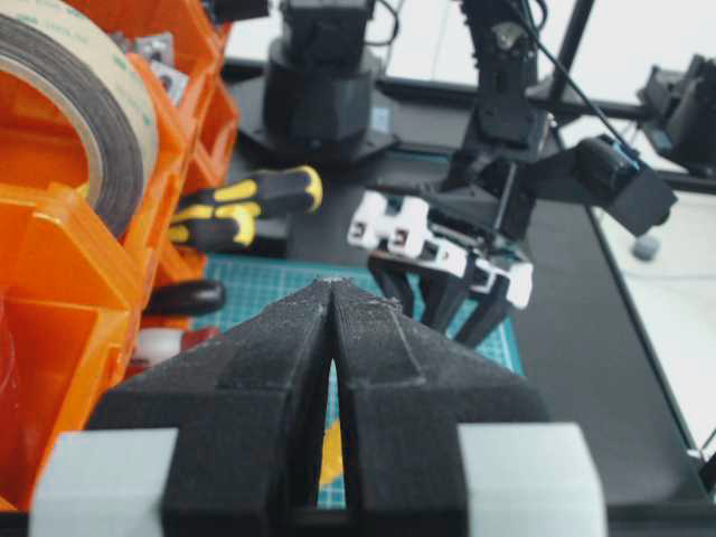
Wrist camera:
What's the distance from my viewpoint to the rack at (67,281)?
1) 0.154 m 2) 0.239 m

2

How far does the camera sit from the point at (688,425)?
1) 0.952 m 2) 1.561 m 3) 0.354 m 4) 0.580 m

4

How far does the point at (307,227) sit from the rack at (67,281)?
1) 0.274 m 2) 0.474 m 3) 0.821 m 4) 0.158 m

2

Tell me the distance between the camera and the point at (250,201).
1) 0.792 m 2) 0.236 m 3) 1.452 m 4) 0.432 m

4

